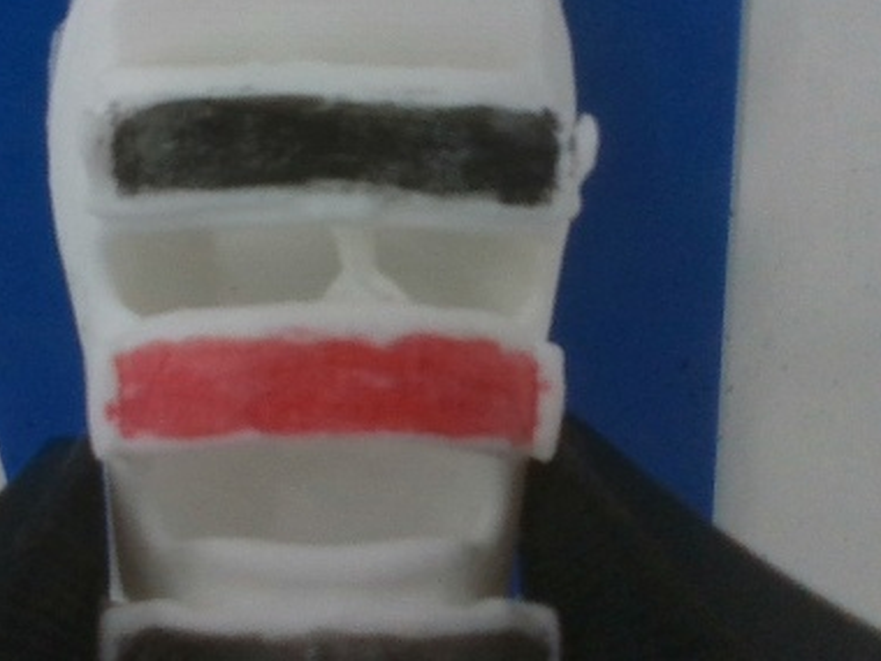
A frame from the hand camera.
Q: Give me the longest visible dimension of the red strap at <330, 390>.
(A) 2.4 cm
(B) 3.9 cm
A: B
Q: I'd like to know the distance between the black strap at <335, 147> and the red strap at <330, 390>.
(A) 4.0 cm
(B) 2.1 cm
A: B
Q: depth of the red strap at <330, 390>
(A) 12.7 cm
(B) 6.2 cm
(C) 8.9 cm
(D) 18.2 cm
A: C
